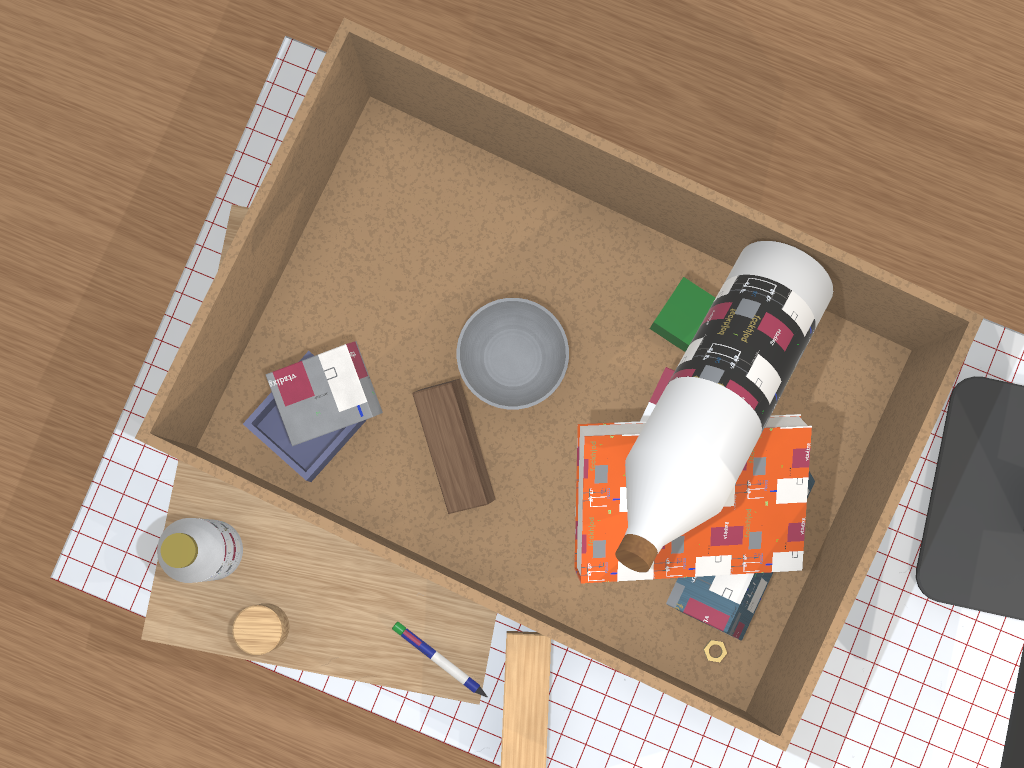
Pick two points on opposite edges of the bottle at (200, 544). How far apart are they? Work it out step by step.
Physical size ≈ 5.5 cm
Opposite edges: (200, 519), (200, 581)
Size in pixels = 581 - 519 = 62 px
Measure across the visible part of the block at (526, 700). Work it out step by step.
Physical size ≈ 4.1 cm
Opposite edges: (504, 699), (548, 701)
Size in pixels = √((548 - 504)² + (701 - 699)²) = 44 px
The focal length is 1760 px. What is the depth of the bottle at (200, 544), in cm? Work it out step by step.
Depth = focal length · physical size / size in pixels = 1760 · 5.5 / 62 = 156.1 cm
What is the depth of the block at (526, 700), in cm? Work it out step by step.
Depth = focal length · physical size / size in pixels = 1760 · 4.1 / 44 = 164.0 cm
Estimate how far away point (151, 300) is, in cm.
231.7
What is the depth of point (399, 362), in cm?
169.4
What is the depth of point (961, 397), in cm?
168.3
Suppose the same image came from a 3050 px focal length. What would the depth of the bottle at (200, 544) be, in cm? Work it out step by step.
Depth = focal length · physical size / size in pixels = 3050 · 5.5 / 62 = 270.6 cm
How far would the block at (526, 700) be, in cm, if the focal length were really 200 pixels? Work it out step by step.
Depth = focal length · physical size / size in pixels = 200 · 4.1 / 44 = 18.6 cm
